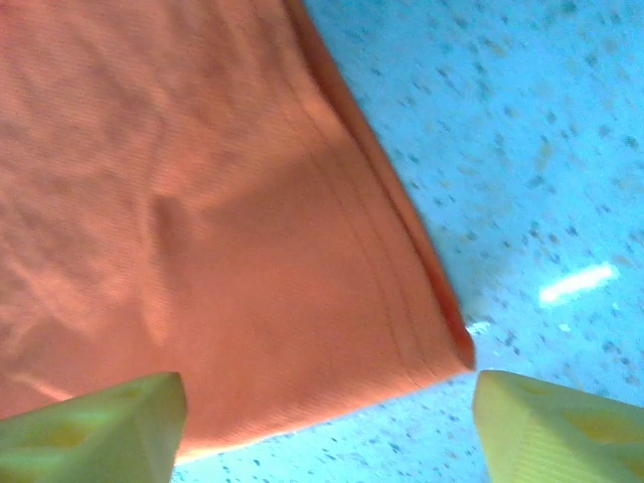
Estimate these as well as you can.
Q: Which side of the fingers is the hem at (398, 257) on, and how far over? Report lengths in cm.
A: With respect to the gripper tips, the lateral displacement of the hem at (398, 257) is 2.3 cm right.
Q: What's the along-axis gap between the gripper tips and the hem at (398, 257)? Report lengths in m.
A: The gripper's remaining advance to be level with the hem at (398, 257) is 0.044 m.
